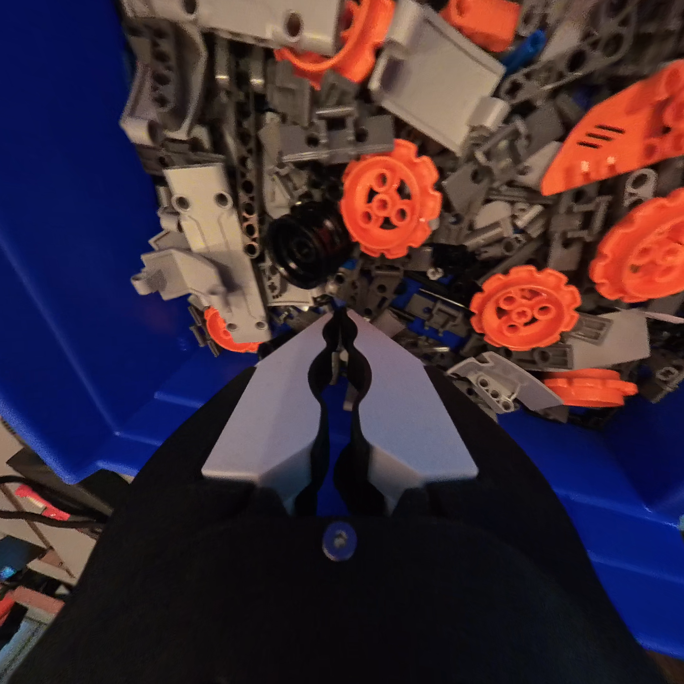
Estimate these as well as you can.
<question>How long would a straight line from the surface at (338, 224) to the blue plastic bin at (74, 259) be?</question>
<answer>10.4 cm</answer>
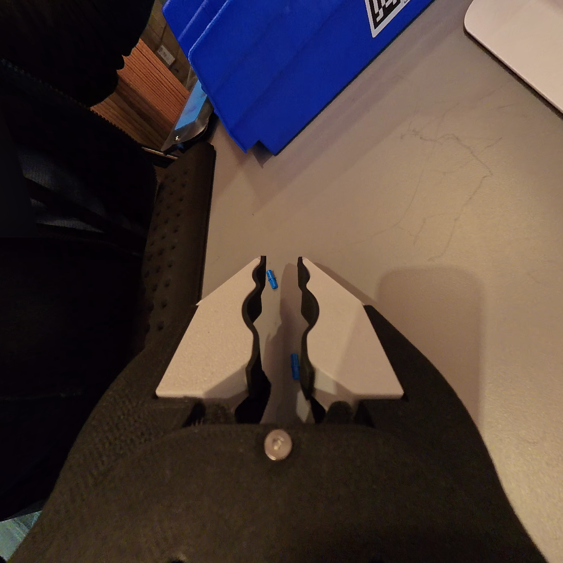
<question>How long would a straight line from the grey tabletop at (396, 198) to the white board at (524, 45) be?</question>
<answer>10.4 cm</answer>
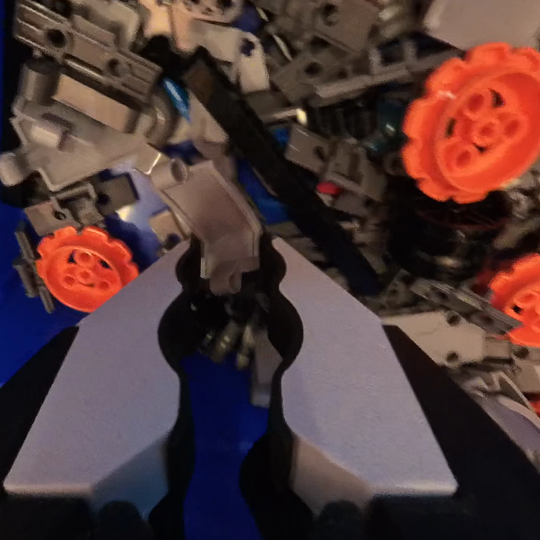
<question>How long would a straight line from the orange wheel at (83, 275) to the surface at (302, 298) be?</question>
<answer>10.1 cm</answer>
